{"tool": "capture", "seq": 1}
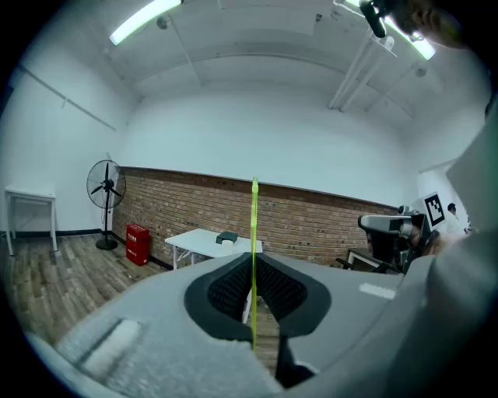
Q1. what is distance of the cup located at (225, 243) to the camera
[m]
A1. Roughly 0.8 m.

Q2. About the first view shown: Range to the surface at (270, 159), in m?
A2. Roughly 1.3 m.

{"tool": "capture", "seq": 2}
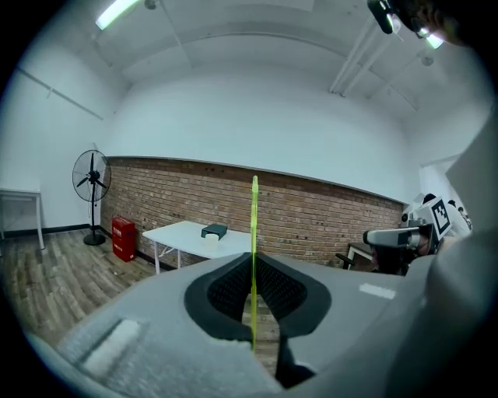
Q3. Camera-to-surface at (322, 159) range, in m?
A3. Roughly 1.1 m.

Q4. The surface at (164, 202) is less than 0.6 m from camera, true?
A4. No.

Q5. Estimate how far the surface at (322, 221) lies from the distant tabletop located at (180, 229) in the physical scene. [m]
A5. Roughly 1.5 m.

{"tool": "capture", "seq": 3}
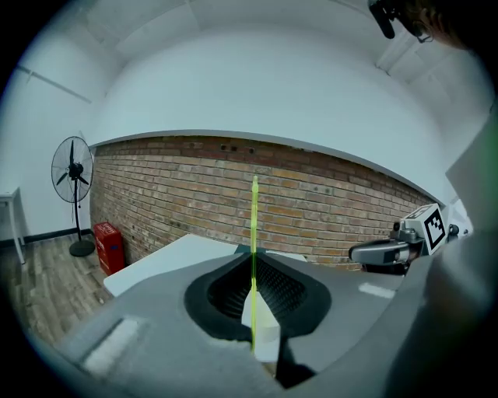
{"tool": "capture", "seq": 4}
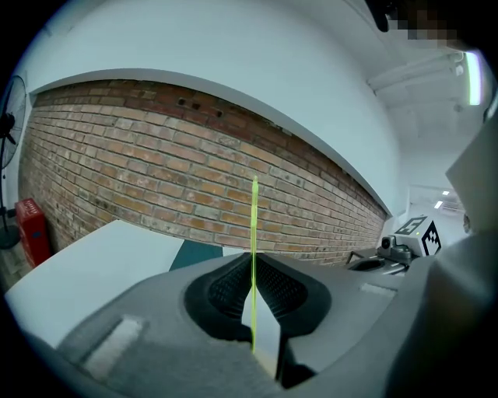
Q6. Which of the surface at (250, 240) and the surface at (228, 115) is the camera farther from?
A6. The surface at (250, 240).

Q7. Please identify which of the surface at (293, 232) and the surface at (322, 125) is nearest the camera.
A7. The surface at (322, 125).

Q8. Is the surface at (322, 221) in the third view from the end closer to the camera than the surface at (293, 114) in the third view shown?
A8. No.

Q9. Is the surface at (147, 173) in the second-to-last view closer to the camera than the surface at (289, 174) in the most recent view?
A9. No.

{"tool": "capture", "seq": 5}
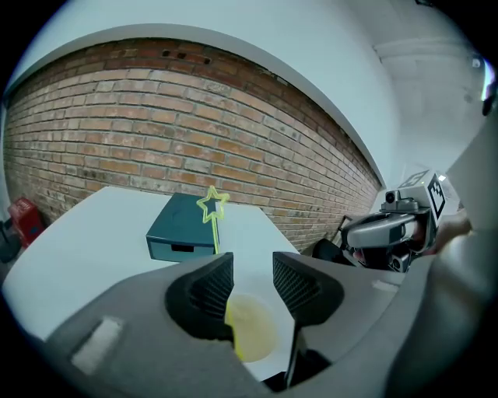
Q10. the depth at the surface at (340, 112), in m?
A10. Roughly 0.5 m.

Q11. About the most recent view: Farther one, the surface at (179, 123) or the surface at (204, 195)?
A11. The surface at (204, 195).

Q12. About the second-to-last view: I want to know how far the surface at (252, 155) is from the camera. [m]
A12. Roughly 0.6 m.

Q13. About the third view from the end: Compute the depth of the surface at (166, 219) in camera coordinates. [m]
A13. Roughly 0.8 m.

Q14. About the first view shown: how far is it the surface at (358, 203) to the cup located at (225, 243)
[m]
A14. Roughly 1.8 m.

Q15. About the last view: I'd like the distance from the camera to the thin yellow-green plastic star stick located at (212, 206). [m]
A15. Roughly 0.4 m.

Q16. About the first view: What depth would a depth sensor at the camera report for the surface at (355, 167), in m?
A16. Roughly 1.2 m.

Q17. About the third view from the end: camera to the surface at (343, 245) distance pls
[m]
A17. Roughly 0.7 m.

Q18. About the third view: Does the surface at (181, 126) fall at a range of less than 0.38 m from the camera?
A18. No.

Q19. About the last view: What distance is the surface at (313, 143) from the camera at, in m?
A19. Roughly 0.6 m.

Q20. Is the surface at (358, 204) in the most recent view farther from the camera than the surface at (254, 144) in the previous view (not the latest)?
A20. Yes.

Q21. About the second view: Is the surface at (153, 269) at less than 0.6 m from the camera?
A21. No.

